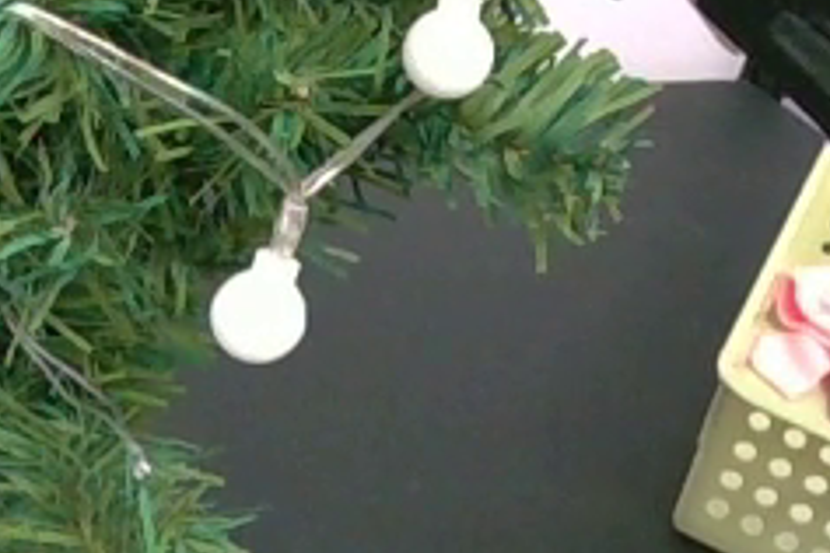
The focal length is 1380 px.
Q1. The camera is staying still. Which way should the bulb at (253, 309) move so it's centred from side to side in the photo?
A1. Right.

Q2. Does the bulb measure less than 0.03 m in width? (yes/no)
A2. Yes.

